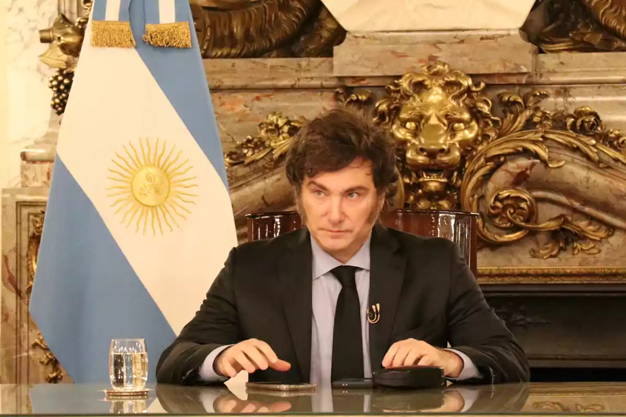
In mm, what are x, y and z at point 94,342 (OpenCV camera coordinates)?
(-720, 443, 6484)

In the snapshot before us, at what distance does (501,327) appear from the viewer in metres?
4.49

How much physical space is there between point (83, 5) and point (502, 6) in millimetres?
1813

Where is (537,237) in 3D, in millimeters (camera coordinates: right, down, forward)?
(912, 120, 8008)

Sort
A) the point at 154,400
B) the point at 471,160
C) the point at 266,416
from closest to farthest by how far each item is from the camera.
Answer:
the point at 266,416 < the point at 154,400 < the point at 471,160

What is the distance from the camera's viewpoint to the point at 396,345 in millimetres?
3898

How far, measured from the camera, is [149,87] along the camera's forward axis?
21.9 feet

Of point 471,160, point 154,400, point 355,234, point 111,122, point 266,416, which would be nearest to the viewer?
point 266,416

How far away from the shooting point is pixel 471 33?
8008mm

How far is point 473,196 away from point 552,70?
0.61 metres

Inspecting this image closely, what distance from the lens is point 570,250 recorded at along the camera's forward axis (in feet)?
26.2

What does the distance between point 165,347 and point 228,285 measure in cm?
186

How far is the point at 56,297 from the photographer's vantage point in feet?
21.3

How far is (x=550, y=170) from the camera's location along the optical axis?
785 centimetres

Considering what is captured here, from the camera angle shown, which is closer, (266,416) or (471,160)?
(266,416)

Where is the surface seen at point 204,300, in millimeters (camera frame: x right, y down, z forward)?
(-257, 219, 4676)

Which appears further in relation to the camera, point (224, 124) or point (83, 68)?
point (224, 124)

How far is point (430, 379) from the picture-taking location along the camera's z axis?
369 centimetres

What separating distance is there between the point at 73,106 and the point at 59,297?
0.65 meters

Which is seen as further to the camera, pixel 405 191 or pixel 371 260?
pixel 405 191

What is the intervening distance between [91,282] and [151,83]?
713 mm

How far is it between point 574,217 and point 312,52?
1386 mm

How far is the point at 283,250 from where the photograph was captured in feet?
15.7
